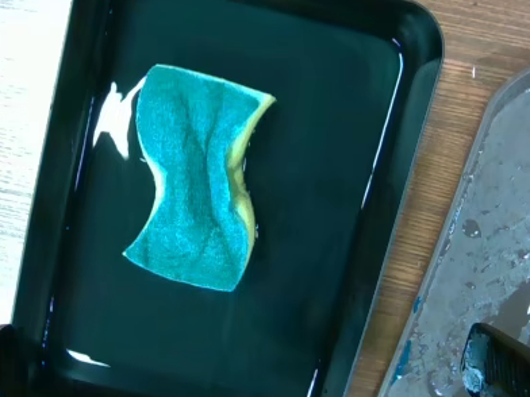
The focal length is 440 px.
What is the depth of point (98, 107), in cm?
26.0
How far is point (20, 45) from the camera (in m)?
0.259
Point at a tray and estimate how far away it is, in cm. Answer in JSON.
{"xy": [165, 355], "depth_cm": 27.7}
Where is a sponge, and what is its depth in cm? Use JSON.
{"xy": [200, 111], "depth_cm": 23.0}
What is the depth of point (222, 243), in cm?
23.8
